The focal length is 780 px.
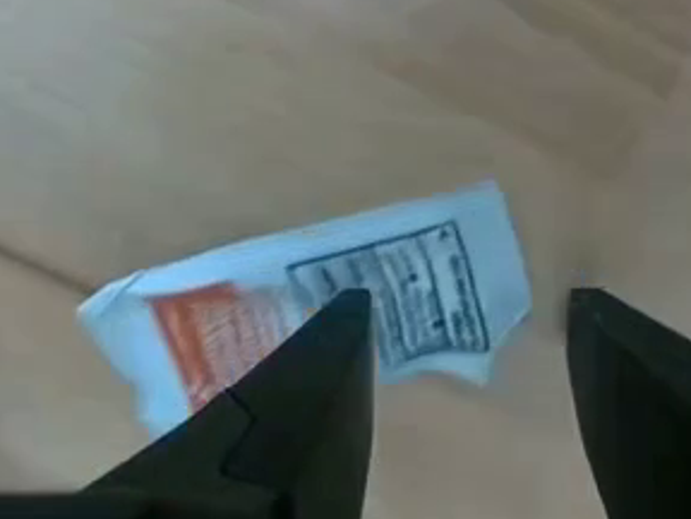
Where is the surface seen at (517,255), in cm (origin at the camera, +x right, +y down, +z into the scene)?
(2.4, -0.1, 10.6)

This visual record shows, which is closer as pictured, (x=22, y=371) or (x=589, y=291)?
(x=589, y=291)

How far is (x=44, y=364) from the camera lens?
5.13 inches

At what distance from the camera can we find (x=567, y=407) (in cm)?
11.7

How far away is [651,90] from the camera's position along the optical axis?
0.303 feet

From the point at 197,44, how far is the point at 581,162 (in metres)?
0.052

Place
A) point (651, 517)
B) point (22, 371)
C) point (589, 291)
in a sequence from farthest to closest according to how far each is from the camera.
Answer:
point (22, 371), point (589, 291), point (651, 517)

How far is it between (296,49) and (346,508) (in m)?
0.055

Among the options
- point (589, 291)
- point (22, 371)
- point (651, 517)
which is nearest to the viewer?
point (651, 517)

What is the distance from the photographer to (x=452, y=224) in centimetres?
10.6

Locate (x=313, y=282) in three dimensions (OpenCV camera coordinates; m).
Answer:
(-0.004, 0.003, 0.113)

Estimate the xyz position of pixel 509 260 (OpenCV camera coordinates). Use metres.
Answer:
(0.023, 0.000, 0.107)

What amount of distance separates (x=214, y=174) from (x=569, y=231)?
0.161 feet

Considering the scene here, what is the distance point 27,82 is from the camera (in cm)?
10.7

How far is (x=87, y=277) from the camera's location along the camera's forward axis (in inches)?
4.76

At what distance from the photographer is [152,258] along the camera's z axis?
11.7cm

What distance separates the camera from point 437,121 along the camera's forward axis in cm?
9.9

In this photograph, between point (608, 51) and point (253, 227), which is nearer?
point (608, 51)

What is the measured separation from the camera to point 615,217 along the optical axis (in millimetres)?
101

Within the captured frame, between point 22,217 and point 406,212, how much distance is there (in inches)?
2.22

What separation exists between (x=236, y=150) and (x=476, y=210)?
0.109 ft

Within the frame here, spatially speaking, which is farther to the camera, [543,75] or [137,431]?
[137,431]

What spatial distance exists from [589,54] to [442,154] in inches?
0.88
